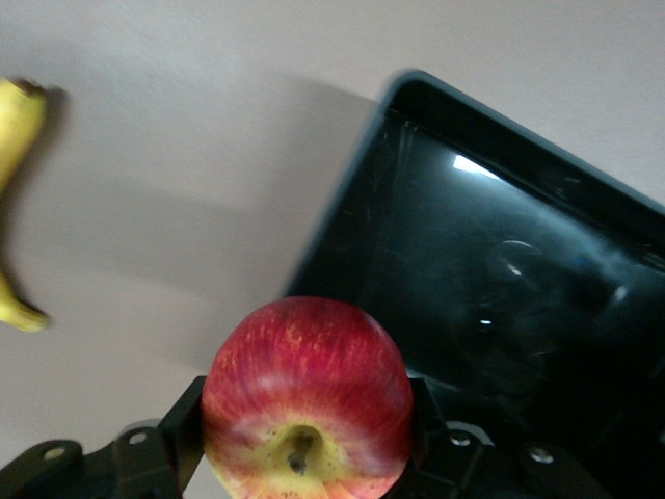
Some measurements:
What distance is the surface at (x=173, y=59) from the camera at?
Around 27.3 centimeters
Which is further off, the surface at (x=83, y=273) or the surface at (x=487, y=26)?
The surface at (x=83, y=273)
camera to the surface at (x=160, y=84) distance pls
Around 27.8 centimeters
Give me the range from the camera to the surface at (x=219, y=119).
Around 28.3 centimeters
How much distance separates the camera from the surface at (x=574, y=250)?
Around 30.2 centimeters
